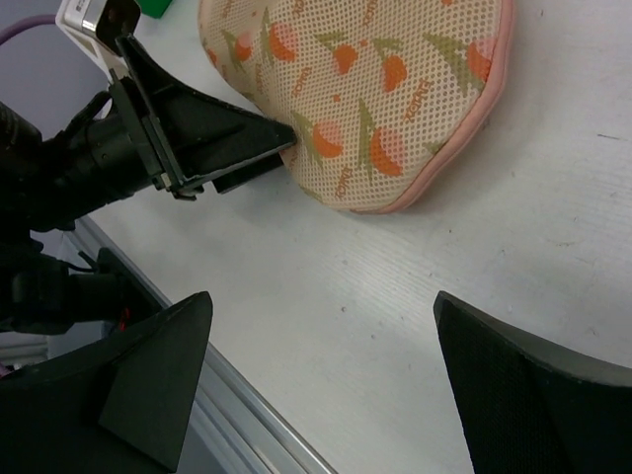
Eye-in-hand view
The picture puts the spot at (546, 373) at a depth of 7 cm.
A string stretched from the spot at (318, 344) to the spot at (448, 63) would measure 22 cm.
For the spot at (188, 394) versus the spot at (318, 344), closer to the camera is the spot at (188, 394).
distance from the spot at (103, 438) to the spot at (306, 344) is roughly 25 cm
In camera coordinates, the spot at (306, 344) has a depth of 32 cm.
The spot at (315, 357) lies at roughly 31 cm from the camera.
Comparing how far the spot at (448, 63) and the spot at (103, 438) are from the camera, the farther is the spot at (448, 63).
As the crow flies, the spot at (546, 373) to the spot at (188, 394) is 10 cm.
